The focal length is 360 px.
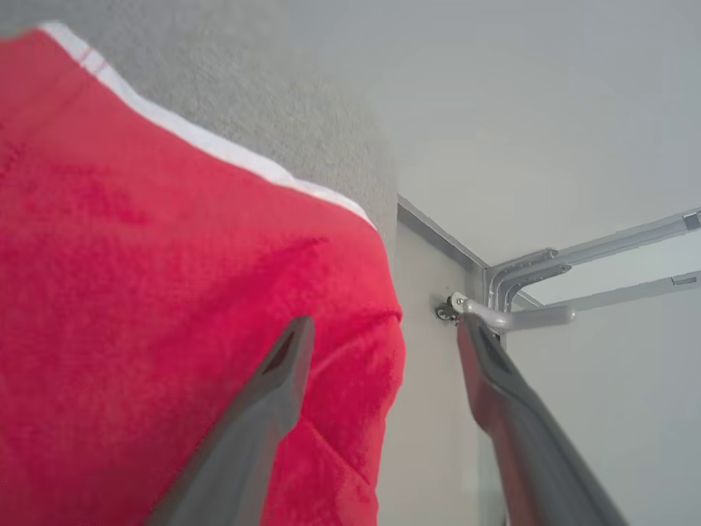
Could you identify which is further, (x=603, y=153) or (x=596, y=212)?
(x=596, y=212)

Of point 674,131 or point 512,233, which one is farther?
point 512,233

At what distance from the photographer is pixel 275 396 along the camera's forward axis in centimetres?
7.8

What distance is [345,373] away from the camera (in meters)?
0.121

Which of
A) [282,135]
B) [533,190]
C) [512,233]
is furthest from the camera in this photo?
[512,233]

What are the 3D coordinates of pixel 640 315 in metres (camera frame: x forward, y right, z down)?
(0.530, 0.460, 0.083)

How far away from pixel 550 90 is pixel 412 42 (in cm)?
19.2

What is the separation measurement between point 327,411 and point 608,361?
602 millimetres

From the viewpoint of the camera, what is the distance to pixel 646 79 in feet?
1.344

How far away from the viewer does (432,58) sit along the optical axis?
1.501 ft

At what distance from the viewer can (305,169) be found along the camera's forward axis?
199 mm

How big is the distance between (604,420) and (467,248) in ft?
1.320

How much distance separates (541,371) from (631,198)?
0.337 metres

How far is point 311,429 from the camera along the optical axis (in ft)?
0.372

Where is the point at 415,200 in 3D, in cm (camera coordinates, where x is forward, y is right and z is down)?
(69.9, 12.7, -12.2)

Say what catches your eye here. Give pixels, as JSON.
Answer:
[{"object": "garment", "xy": [98, 292]}]

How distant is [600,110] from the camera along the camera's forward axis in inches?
17.98

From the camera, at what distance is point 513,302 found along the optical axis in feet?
2.832
